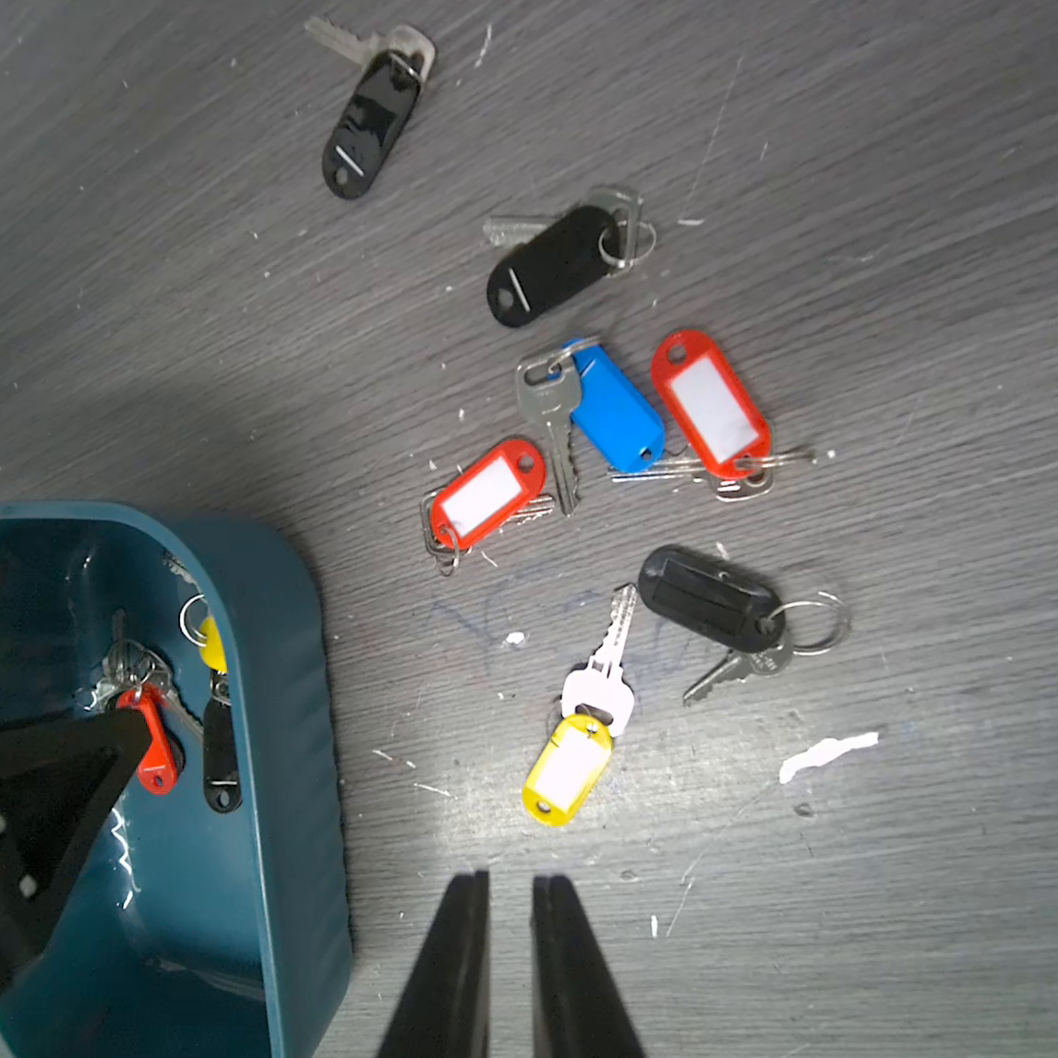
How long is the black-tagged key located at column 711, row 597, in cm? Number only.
5.0

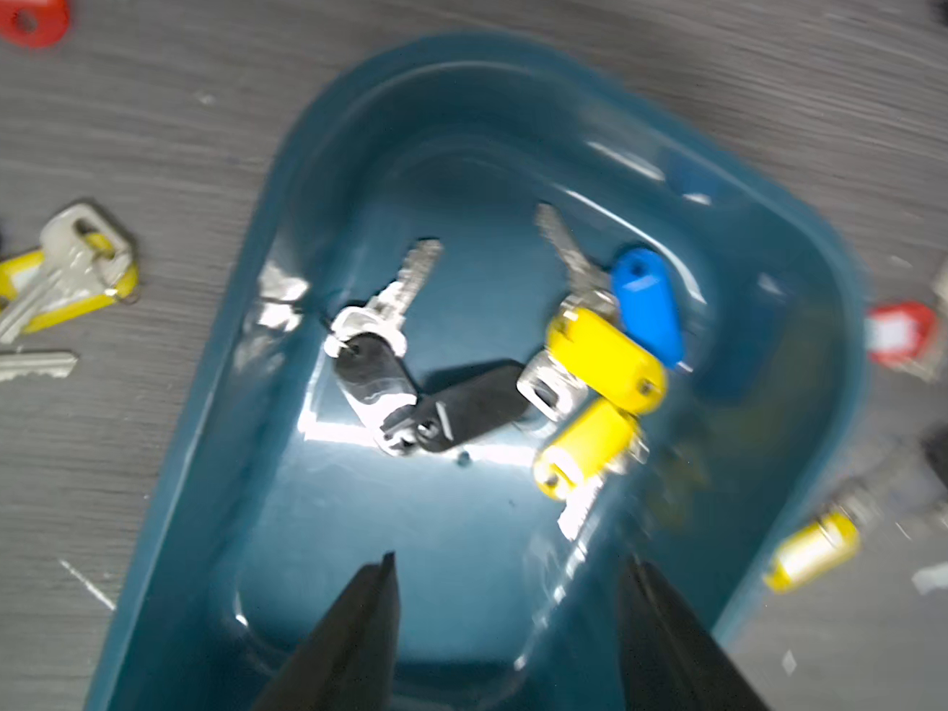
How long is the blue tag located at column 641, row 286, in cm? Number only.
4.3

